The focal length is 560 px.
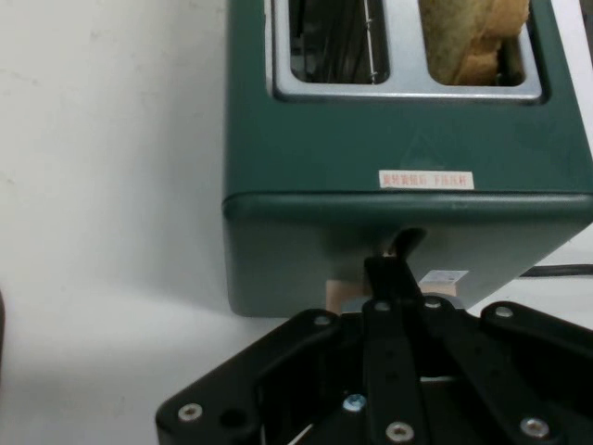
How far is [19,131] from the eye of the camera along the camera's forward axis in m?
0.348

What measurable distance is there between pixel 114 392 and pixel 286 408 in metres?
0.194

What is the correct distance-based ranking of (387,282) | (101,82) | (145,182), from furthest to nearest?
(101,82) → (145,182) → (387,282)

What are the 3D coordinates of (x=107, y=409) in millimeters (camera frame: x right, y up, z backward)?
(-97, -97, -291)

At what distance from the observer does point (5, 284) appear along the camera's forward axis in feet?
1.019

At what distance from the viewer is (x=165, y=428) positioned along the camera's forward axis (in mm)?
105

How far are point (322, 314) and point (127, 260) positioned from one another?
203 mm

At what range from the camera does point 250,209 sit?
0.173 meters

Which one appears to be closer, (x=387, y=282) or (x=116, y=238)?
(x=387, y=282)

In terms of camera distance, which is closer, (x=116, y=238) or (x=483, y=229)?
(x=483, y=229)

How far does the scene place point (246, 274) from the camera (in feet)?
0.748

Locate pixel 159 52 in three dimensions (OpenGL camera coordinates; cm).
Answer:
(-9.2, 11.4, -37.9)

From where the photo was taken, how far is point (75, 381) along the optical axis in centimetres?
29.5

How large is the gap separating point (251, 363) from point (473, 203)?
92 millimetres

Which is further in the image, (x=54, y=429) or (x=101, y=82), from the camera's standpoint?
(x=101, y=82)

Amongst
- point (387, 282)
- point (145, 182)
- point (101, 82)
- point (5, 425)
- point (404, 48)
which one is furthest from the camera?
point (101, 82)

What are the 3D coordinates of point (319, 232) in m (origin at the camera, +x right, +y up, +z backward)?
(0.007, -0.003, -0.185)

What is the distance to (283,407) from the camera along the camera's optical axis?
0.129 metres

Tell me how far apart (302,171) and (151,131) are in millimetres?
207

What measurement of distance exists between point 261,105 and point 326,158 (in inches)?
1.12

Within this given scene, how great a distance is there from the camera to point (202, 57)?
380mm

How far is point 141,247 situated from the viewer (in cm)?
32.5

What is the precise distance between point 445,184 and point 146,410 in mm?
202
